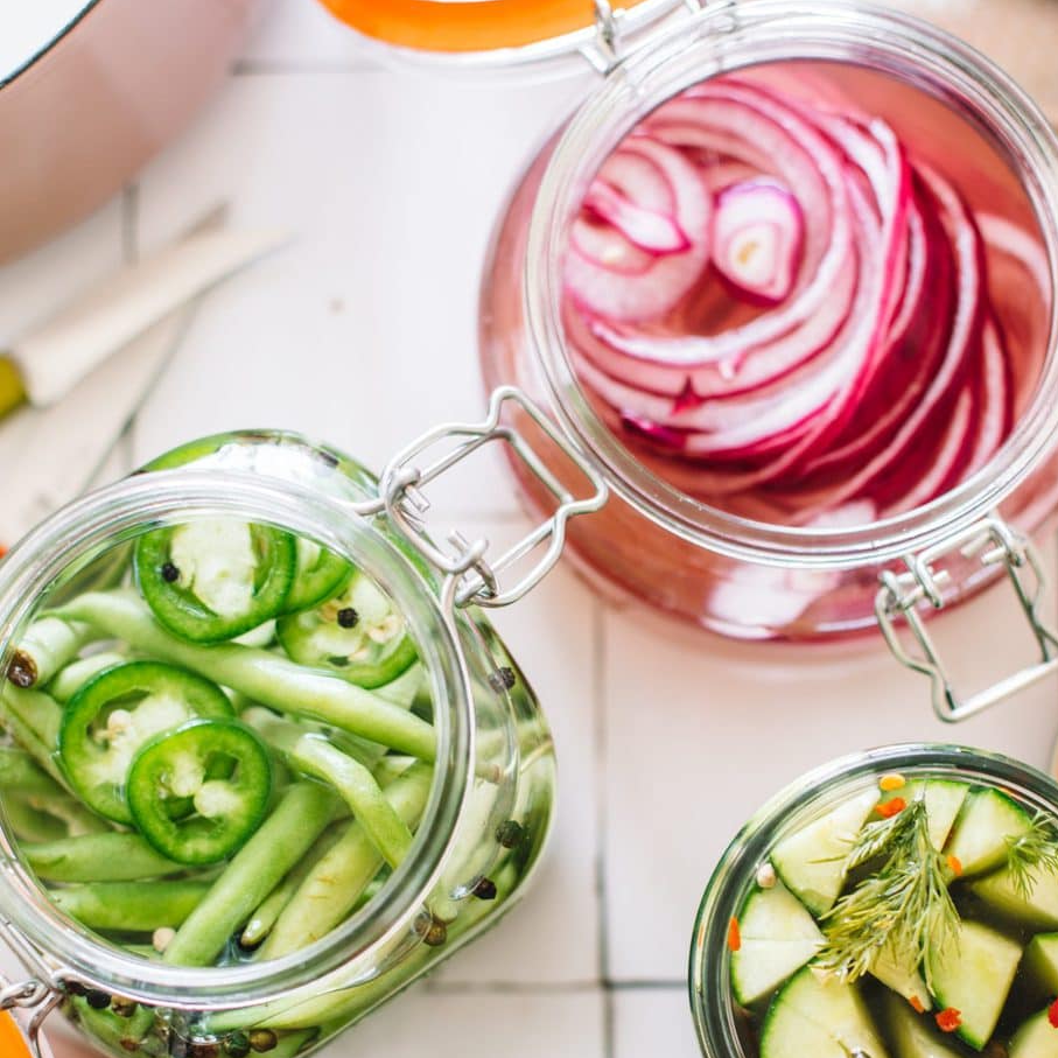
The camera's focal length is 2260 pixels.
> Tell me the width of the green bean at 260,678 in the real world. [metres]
About 0.009 metres, judging by the image.
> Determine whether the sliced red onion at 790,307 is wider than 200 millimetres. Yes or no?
No
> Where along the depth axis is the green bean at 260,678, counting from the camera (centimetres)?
Roughly 38.8 centimetres.
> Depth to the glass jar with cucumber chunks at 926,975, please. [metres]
Estimated at 0.396 metres.
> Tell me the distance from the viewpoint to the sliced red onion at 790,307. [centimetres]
Depth: 42.3 centimetres.
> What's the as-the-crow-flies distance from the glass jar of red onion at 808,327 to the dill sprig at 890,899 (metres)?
Estimated: 0.110 metres.
